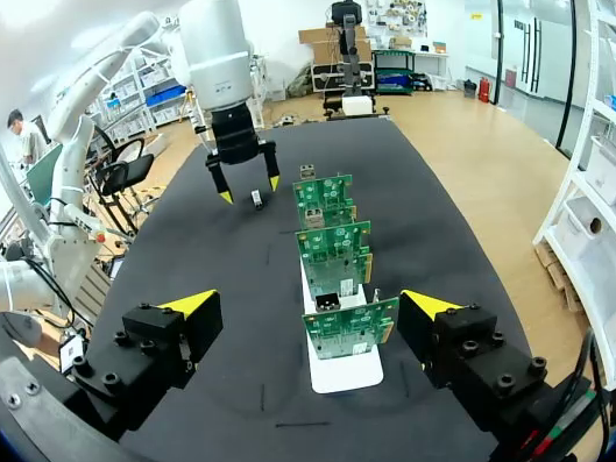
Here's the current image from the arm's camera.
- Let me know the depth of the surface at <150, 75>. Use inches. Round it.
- 119 inches from the camera.
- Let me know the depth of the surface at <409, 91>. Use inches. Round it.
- 123 inches from the camera.
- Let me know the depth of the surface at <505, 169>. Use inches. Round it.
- 63 inches from the camera.
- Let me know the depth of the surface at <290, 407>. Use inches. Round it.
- 9 inches from the camera.
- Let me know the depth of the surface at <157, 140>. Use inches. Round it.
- 109 inches from the camera.
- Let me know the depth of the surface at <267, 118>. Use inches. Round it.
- 112 inches from the camera.
